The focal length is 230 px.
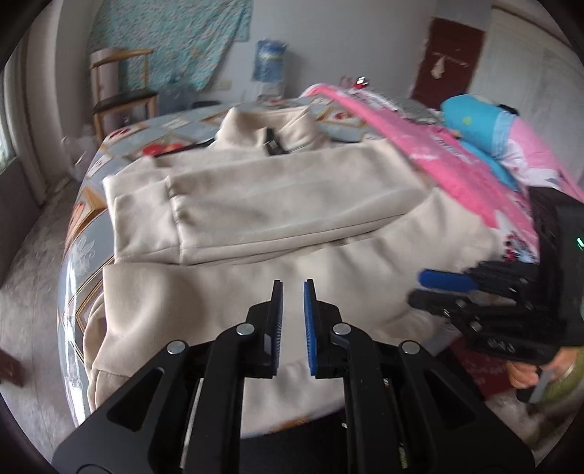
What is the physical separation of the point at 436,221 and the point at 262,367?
30.4cm

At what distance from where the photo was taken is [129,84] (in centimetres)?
112.4

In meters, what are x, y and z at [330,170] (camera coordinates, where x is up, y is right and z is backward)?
(0.092, 0.056, -0.325)

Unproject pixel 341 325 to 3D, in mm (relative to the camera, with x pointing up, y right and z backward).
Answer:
(-36, 18, -79)

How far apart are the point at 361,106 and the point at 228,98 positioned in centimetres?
154.6

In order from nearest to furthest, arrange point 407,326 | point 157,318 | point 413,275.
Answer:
point 157,318 < point 407,326 < point 413,275

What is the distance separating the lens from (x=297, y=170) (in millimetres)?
308

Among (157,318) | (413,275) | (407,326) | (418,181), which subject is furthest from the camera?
(418,181)

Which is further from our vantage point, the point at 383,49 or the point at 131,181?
the point at 383,49

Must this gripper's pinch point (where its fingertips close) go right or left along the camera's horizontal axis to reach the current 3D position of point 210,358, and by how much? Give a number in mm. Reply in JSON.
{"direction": "left", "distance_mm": 26}

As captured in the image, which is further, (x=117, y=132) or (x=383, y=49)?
(x=383, y=49)

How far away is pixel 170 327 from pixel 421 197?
0.349 metres

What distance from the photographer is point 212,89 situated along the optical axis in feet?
5.185

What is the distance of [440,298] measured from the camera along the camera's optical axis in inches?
5.77

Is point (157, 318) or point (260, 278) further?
point (260, 278)

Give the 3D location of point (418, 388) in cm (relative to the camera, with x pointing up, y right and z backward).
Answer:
(-4.6, 3.7, -4.6)

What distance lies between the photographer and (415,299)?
0.165 meters

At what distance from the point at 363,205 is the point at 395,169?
165mm

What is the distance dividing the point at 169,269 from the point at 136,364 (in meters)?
0.081

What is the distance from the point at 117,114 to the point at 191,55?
75.6 centimetres

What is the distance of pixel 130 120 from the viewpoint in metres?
1.289

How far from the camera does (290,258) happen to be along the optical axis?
0.198 meters

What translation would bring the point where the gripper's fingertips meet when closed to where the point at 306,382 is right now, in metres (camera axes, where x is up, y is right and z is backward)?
(-0.075, 0.010, -0.006)

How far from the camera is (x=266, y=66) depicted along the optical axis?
4.826 feet

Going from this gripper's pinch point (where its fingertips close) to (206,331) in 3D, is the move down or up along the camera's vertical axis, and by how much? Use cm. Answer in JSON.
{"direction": "down", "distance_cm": 3.6}

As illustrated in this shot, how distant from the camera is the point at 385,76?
2136 mm

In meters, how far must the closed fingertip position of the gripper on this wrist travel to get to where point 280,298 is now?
0.027
